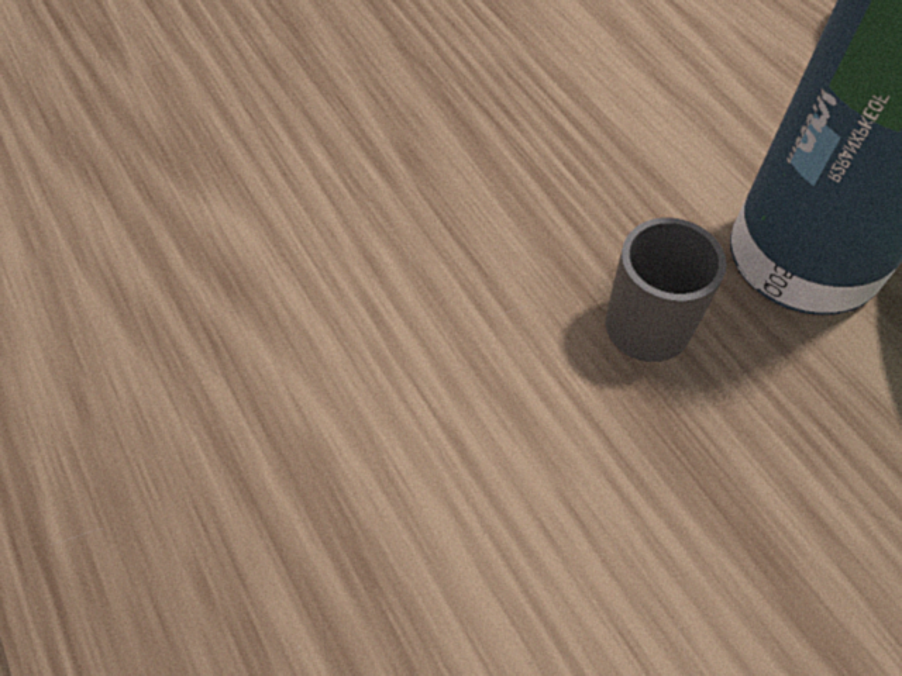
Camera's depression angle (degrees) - 59 degrees
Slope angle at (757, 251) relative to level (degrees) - 90 degrees
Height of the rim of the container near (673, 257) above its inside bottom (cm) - 3.2 centimetres
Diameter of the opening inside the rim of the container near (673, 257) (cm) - 2.7 centimetres
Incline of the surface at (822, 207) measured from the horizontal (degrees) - 90 degrees
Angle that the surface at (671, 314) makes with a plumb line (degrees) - 1 degree
